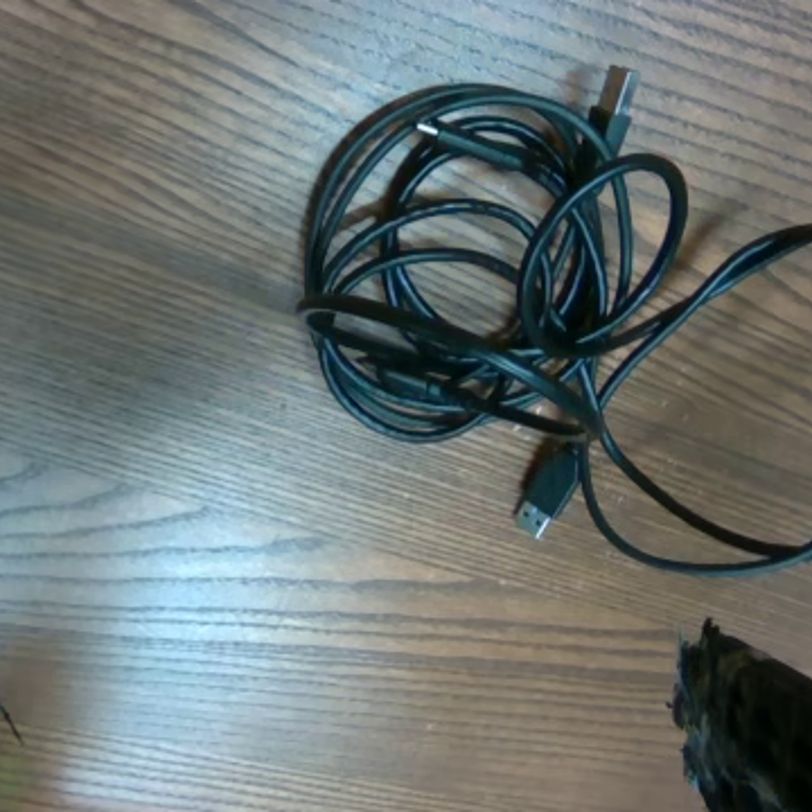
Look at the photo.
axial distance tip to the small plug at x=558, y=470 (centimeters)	18.2
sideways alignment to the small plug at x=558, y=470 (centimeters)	8.7 to the right
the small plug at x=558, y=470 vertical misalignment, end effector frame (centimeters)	8.0 down
